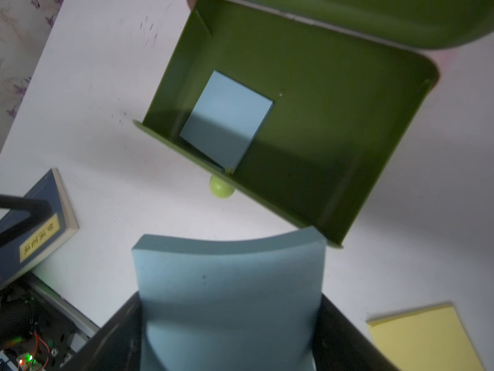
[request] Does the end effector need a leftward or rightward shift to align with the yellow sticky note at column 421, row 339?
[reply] Right.
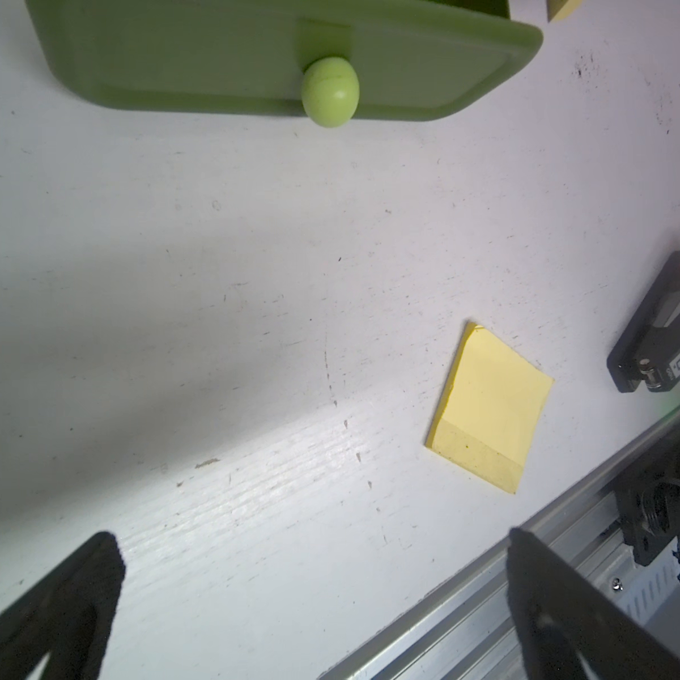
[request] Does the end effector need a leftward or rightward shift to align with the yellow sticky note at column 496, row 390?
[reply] Right.
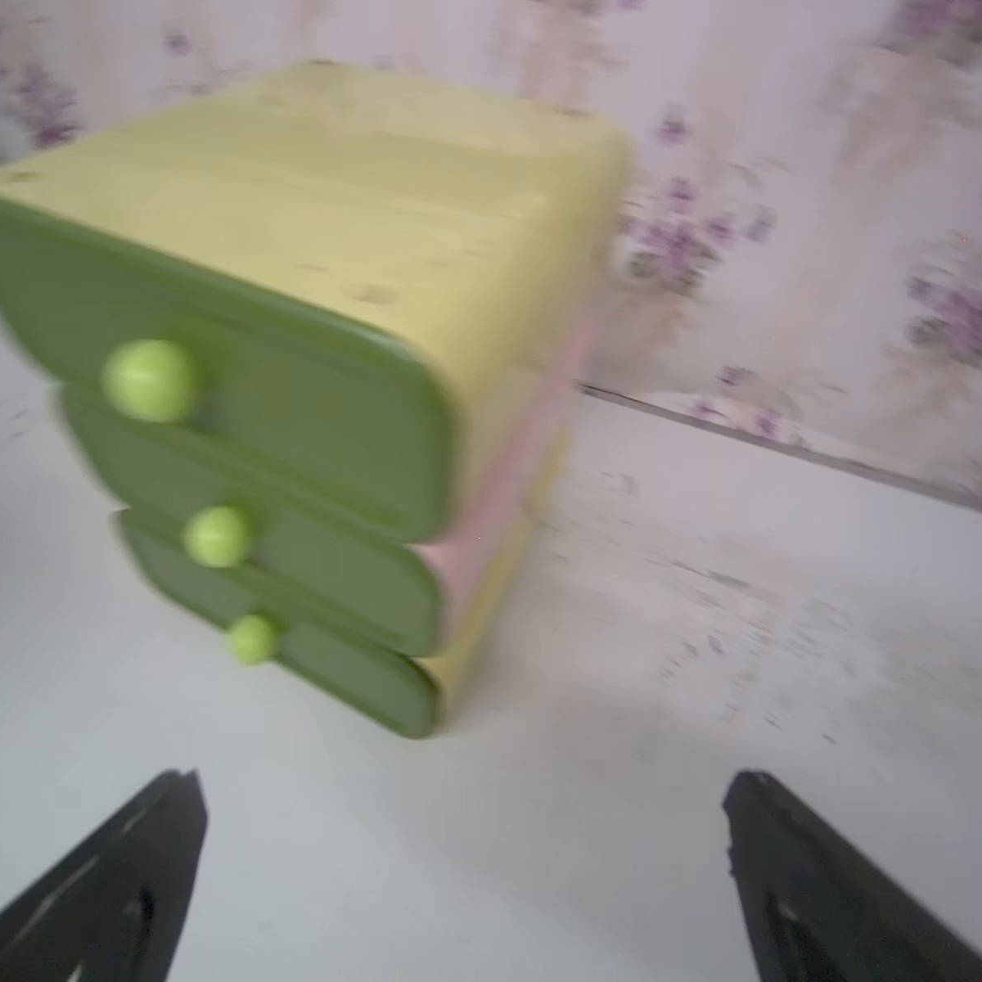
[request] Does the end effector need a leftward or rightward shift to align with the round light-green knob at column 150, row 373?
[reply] Left.
